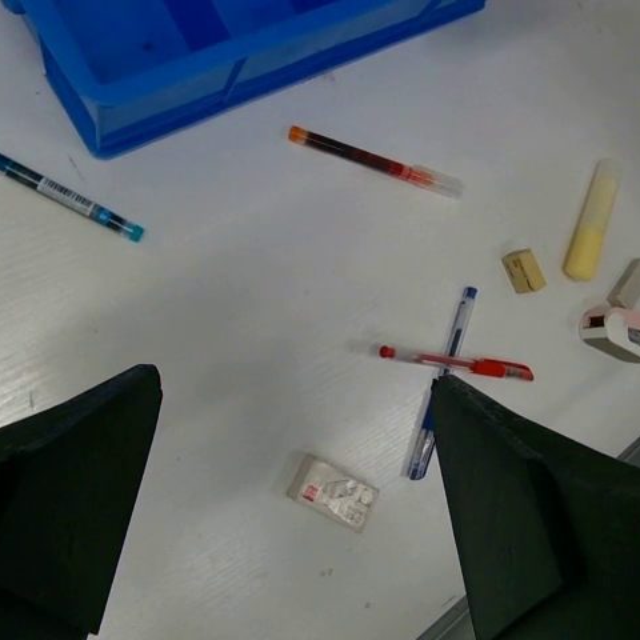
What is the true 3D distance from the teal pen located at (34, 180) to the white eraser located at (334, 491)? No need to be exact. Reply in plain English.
The real-world distance between the teal pen located at (34, 180) and the white eraser is approximately 25 centimetres.
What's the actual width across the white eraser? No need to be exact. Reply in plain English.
From the image, the width of the white eraser is estimated at 3 centimetres.
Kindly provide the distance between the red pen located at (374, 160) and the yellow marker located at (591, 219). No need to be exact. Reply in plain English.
Taking depth into account, the red pen located at (374, 160) and the yellow marker are 22 centimetres apart.
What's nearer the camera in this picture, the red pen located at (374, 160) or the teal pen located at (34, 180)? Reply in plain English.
Of the two, the red pen located at (374, 160) and the teal pen located at (34, 180), the one nearest the camera is the teal pen.
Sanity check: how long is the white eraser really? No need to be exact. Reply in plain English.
The true length of the white eraser, not its pixel size, is 6 centimetres.
